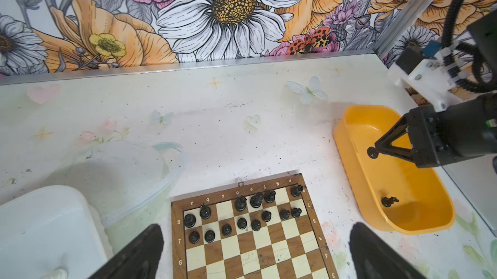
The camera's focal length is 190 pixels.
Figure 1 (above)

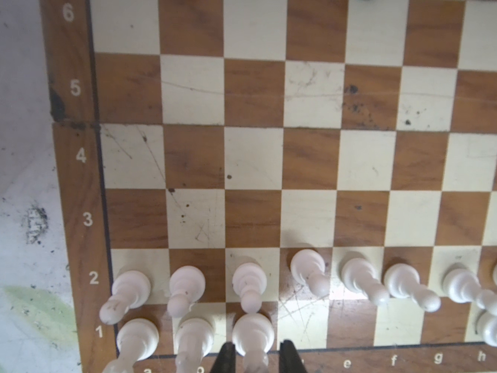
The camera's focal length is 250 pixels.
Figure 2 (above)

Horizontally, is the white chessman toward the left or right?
Left
